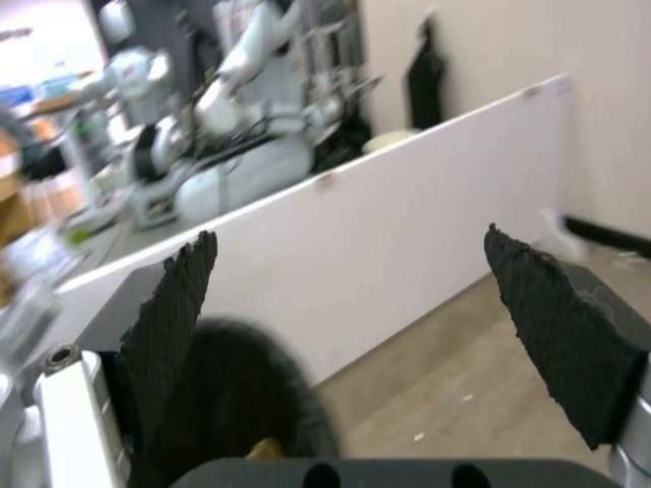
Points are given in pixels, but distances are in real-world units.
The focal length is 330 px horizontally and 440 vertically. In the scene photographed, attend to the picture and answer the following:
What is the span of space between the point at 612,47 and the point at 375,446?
1038 millimetres

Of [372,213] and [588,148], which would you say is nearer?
[372,213]

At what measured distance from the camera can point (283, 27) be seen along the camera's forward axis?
3.290 feet

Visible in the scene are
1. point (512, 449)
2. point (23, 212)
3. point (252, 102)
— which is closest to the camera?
point (512, 449)

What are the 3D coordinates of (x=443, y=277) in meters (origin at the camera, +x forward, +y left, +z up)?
(0.964, -0.341, -0.071)

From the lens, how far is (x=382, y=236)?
845 mm

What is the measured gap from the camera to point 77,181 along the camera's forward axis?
8.123 ft

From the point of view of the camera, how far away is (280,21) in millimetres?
990

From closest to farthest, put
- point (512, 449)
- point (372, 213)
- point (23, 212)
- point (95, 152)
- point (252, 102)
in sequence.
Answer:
1. point (512, 449)
2. point (372, 213)
3. point (252, 102)
4. point (23, 212)
5. point (95, 152)

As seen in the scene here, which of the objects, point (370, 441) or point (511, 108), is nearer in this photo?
point (370, 441)

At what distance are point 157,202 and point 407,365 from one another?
6.489ft

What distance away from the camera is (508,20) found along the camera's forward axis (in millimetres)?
1165

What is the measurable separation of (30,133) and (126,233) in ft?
3.408

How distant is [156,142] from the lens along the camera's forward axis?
7.111ft

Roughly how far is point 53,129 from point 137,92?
32.86 inches

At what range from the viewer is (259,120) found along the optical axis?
1.030 meters

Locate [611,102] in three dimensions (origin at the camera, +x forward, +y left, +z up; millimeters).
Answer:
(963, -829, 312)

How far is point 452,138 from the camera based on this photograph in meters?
0.871

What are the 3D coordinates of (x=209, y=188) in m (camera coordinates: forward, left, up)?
(1.140, 0.405, 0.147)

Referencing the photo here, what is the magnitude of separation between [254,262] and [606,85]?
1071 millimetres

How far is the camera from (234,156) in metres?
1.178

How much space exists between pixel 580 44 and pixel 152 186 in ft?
7.478

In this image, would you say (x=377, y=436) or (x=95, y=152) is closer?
(x=377, y=436)
